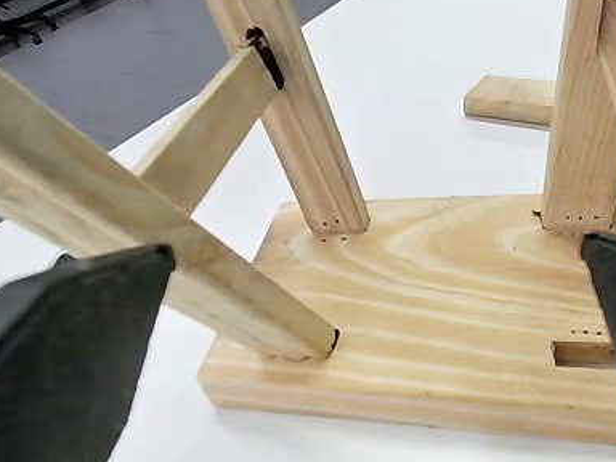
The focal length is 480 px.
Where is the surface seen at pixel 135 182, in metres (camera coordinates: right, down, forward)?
(-0.047, -0.013, 0.138)

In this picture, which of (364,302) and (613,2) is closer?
(613,2)

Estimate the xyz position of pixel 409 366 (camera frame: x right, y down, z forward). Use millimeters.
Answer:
(45, 59, 208)

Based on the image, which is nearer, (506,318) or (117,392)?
(117,392)

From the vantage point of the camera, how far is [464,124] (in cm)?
37.4

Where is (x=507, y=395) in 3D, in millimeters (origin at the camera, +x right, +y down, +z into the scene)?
(79, 65, 184)

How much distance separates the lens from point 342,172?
0.832 ft

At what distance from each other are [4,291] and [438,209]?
0.239 metres

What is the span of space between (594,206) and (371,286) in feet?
0.381

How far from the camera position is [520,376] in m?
0.189

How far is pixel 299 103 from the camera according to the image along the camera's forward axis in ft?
0.749

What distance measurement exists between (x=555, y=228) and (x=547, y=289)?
0.041 m

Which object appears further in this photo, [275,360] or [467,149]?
[467,149]

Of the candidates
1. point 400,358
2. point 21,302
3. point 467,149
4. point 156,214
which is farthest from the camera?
point 467,149

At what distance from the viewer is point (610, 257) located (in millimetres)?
85

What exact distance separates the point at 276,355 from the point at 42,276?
162 millimetres

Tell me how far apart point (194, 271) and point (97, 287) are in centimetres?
8.2

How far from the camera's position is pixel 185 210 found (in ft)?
0.565

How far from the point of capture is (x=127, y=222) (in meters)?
0.136

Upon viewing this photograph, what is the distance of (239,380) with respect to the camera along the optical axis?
0.749 ft

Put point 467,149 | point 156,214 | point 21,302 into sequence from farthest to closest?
point 467,149
point 156,214
point 21,302

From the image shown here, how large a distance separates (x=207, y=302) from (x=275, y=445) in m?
0.096

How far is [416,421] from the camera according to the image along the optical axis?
0.209 metres
